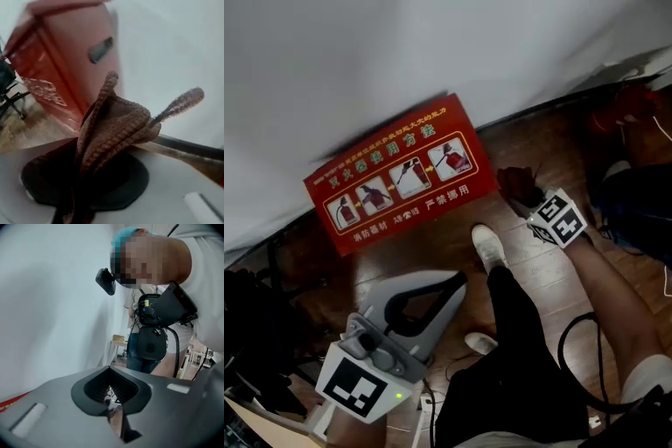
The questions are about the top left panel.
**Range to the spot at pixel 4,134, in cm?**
57.3 cm

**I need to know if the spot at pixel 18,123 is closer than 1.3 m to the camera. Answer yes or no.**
Yes

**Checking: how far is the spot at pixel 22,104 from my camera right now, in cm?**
83.1 cm

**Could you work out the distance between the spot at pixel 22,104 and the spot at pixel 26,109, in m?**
0.163 m

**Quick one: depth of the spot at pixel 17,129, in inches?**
23.9 in

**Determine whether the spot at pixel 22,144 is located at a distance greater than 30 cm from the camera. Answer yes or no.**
Yes

